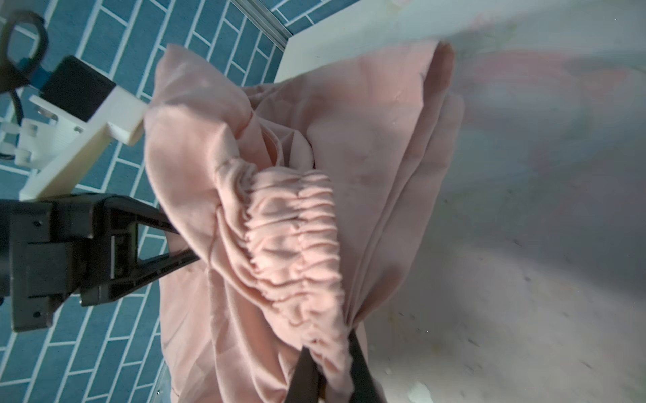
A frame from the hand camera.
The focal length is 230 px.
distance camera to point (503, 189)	19.2 centimeters
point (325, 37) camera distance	44.6 centimeters
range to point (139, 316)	49.7 centimeters
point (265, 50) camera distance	56.5 centimeters
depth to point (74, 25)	36.0 centimeters
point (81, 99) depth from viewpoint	14.5 centimeters
